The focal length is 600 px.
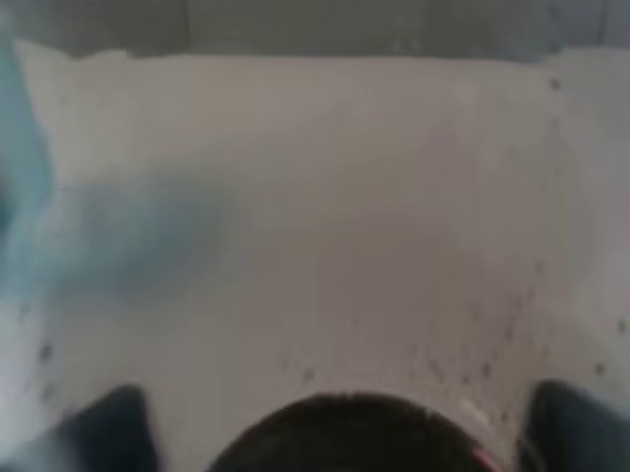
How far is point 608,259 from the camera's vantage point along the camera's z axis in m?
0.27

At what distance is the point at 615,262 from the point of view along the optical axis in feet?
0.88

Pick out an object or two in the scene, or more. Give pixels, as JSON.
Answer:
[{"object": "bottle", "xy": [352, 438]}]
